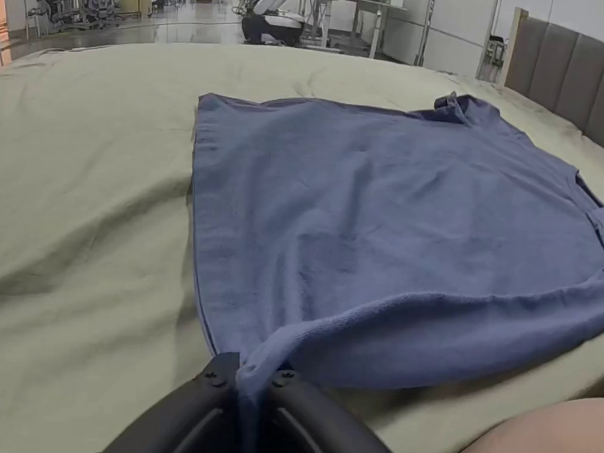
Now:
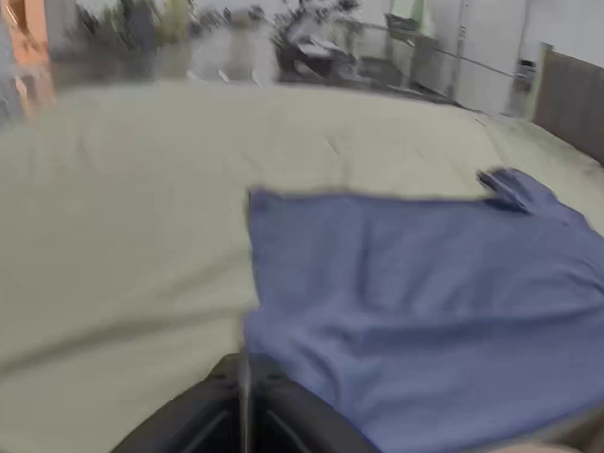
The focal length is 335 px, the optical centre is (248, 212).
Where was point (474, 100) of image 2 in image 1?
[444, 68]
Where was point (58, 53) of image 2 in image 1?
[19, 32]
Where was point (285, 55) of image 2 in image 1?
[251, 27]
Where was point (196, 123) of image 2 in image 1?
[148, 74]
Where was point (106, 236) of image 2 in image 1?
[31, 180]
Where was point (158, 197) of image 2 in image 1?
[96, 139]
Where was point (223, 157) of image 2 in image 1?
[174, 100]
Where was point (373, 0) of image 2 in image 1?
out of view
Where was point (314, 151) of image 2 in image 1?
[277, 94]
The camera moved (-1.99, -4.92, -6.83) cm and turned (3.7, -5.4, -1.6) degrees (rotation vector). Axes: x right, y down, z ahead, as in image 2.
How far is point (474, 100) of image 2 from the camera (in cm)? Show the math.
Match in image 1: (444, 68)
Lens distortion: too large to triangulate
Depth ≈ 276.3 cm
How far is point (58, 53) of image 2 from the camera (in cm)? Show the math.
Match in image 1: (19, 32)
Lens distortion: too large to triangulate
Depth ≈ 578.2 cm
